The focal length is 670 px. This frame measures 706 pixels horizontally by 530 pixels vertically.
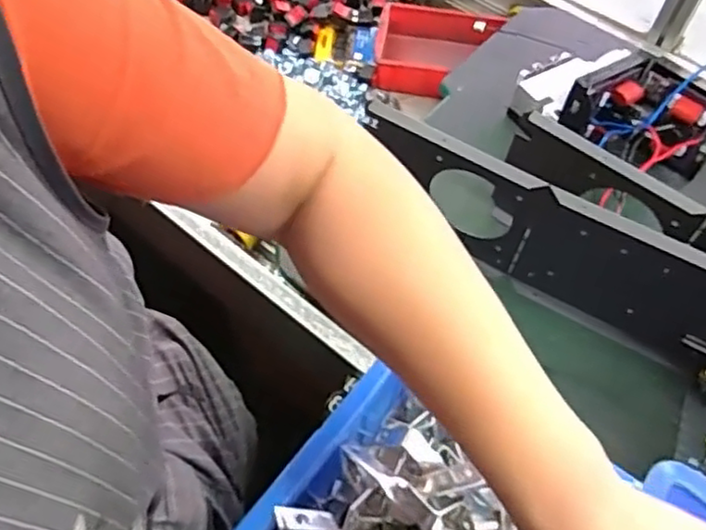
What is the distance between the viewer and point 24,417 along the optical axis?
24.2 centimetres

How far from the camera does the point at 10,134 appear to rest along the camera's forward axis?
8.84 inches

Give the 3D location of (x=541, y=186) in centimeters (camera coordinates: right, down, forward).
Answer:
(16.2, -6.9, 56.3)

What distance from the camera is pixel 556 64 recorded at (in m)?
0.77

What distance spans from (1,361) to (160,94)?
0.11 metres

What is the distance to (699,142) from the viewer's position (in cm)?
72.6

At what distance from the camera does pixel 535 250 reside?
2.159 feet

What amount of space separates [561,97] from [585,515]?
0.56 metres

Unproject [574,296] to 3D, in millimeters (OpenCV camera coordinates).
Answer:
(220, 28, 665)

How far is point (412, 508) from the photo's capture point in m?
0.45

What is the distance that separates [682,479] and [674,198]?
295 mm

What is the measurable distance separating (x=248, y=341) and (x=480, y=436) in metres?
0.51

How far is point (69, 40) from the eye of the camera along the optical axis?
0.741 feet

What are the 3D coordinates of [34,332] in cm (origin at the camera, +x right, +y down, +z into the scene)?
(-11.2, 2.2, 24.0)

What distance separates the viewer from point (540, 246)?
0.65 metres

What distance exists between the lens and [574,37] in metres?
0.95
